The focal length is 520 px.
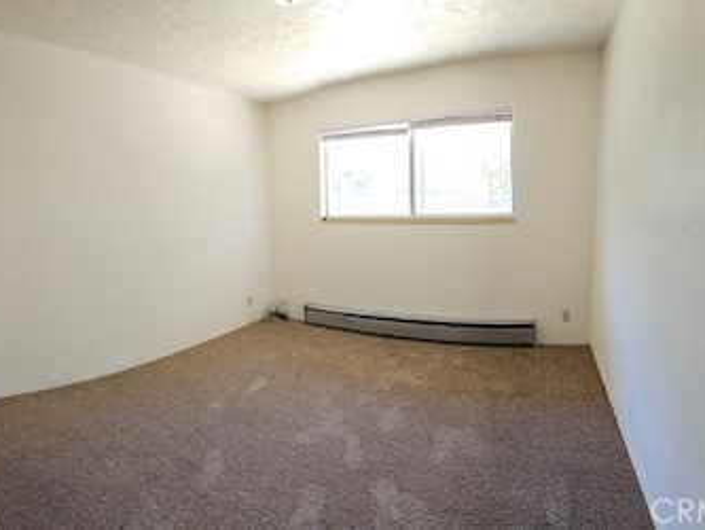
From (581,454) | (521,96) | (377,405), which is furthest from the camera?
(521,96)

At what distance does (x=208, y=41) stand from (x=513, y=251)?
2.52 metres

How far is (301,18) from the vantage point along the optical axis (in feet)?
8.80

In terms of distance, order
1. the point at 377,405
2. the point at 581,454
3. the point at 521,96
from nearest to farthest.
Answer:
the point at 581,454, the point at 377,405, the point at 521,96

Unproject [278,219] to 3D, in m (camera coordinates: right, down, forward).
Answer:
(-0.72, -0.42, 4.71)

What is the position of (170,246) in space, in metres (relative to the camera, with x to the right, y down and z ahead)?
(-1.37, -0.13, 3.65)

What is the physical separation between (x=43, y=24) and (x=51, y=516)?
7.74 feet

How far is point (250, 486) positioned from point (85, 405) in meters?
1.29

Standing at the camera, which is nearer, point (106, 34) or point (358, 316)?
point (106, 34)

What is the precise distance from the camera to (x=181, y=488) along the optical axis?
1.94 metres

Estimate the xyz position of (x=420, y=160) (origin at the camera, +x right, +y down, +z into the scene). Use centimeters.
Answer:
(48, -81, 414)

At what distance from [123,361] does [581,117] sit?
3481 millimetres

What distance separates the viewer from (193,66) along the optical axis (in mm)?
3338

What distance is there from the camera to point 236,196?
4.29 metres

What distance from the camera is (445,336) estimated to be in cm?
402

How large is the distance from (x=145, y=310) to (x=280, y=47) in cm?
197

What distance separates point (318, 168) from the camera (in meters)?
4.43

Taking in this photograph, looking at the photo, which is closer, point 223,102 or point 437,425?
point 437,425

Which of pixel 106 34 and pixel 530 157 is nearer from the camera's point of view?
pixel 106 34

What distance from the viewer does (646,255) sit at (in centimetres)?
214

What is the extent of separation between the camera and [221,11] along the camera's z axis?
2523mm

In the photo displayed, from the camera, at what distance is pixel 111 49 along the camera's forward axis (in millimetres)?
2910

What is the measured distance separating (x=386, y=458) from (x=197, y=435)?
889 millimetres
